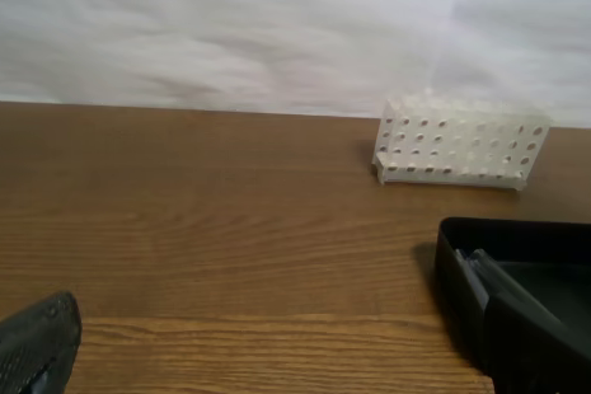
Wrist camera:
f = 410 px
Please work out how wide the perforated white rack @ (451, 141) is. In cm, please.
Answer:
9.8 centimetres.
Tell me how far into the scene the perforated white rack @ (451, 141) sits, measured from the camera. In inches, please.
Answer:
18.4 inches.
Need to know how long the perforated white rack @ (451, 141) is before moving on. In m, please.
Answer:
0.189 metres.
